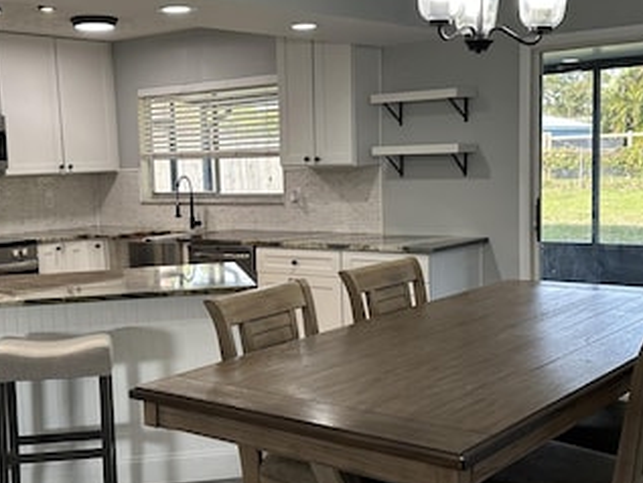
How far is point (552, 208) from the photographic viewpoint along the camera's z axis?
17.4ft

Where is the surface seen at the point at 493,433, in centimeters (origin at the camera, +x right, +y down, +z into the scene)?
(34, 38, 178)

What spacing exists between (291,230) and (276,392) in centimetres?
418

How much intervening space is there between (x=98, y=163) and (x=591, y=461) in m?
5.28

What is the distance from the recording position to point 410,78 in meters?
5.64

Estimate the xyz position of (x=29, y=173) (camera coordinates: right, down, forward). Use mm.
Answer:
(-2087, -485, 6283)

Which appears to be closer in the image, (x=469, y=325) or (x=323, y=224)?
(x=469, y=325)

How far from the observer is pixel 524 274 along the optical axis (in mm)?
5286

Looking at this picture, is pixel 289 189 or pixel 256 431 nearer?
pixel 256 431

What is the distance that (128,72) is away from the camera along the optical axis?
6.88 metres

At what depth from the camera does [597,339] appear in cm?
261

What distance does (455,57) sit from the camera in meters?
5.42

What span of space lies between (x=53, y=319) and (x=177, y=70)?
3296mm

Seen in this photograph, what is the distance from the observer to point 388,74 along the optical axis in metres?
5.73

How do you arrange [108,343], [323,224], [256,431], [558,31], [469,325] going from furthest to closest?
[323,224], [558,31], [108,343], [469,325], [256,431]

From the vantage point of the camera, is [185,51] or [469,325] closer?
[469,325]

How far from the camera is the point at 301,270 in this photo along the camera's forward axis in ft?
18.0

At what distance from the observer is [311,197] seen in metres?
6.18

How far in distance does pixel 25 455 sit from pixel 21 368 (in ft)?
1.15

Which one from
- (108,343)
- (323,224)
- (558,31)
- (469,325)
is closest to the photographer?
(469,325)

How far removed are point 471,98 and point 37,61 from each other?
3133mm

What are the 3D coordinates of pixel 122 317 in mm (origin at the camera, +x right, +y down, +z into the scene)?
(-844, 323, 3747)

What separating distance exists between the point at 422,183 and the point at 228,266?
6.15ft
